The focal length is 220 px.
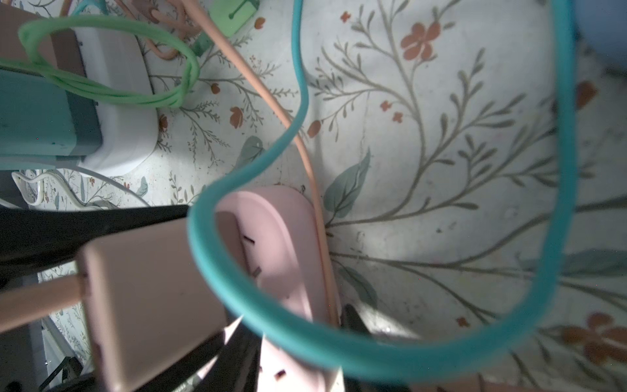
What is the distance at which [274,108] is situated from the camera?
0.109 metres

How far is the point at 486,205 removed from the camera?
7.7 cm

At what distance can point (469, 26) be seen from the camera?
0.074m

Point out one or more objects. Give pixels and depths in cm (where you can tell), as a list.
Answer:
- teal cable (339, 350)
- plug (152, 298): 6.4 cm
- peach cable (305, 162)
- socket (281, 234): 8.9 cm

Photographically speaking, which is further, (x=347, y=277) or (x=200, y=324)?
(x=347, y=277)

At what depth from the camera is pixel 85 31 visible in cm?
15.0

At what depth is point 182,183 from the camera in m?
0.165

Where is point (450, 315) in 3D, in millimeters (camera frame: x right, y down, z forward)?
(58, 46, 87)

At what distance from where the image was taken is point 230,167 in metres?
0.138

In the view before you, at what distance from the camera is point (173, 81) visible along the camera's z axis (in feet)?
0.513

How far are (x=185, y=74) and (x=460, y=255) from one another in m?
0.159

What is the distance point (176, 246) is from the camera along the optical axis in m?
0.072

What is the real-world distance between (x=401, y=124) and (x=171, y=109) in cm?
15.7

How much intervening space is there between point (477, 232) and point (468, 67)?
0.054 meters

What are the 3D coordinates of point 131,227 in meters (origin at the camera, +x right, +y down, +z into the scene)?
(-0.055, 0.011, 0.071)

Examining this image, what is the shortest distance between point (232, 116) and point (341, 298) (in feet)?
0.370

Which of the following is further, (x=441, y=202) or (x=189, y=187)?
(x=189, y=187)

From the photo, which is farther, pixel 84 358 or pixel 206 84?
pixel 84 358
